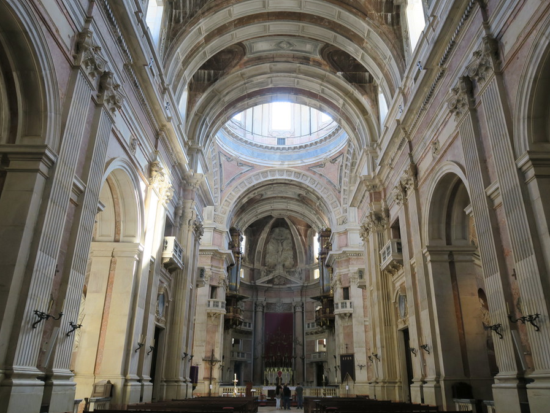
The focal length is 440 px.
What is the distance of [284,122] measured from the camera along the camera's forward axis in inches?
1331

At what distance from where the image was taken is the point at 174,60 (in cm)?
1439

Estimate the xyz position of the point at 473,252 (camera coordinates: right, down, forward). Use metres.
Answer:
(5.27, 1.22, 11.46)

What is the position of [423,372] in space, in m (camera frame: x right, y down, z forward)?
(3.99, 4.45, 11.58)

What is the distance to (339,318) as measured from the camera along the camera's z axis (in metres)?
27.1

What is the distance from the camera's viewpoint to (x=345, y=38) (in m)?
15.9

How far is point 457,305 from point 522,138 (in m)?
5.24

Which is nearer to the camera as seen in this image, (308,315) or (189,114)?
(189,114)

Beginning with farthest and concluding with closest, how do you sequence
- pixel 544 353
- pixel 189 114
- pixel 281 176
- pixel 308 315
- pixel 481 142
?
pixel 308 315 → pixel 281 176 → pixel 189 114 → pixel 481 142 → pixel 544 353

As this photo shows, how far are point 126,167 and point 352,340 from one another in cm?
1960

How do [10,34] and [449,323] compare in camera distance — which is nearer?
[10,34]

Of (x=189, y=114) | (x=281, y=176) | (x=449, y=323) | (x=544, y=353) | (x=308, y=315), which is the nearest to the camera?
(x=544, y=353)

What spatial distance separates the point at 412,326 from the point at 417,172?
450 cm

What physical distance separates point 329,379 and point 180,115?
2418 centimetres

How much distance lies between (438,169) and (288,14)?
8638mm

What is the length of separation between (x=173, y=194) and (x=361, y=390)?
14633 mm

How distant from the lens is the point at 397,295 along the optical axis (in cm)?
1517

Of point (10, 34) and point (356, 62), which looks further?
point (356, 62)

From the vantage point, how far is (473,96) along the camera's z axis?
9.14m

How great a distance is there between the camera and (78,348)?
1091 centimetres

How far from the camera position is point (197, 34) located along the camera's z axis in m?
14.9

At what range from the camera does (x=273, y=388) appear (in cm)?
2963

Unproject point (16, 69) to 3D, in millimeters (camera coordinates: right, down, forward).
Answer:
(-4076, -2160, 6965)
